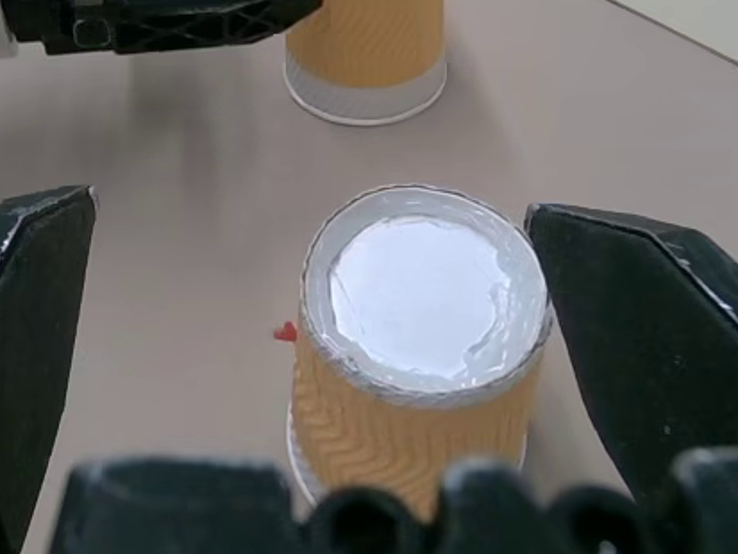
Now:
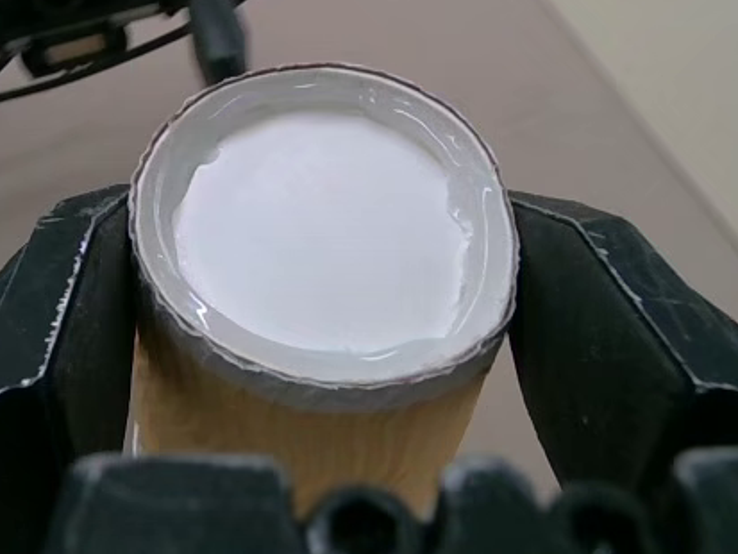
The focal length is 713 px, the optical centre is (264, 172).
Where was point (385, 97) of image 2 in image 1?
moved
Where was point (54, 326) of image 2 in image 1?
on the gripper
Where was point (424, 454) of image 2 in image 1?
on the gripper
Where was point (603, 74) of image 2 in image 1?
out of view
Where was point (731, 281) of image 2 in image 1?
[583, 10]
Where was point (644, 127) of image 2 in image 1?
out of view
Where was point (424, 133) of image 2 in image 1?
moved
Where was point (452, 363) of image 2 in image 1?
moved
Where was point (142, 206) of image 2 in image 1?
moved
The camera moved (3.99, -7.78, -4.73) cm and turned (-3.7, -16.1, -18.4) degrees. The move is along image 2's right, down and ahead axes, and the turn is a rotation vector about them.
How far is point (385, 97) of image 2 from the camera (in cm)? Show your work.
Same point in image 1: it moved, so can't triangulate
Depth: about 11.1 cm
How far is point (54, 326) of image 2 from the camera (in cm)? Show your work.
Same point in image 1: it moves with the camera, so can't triangulate
Depth: about 6.5 cm
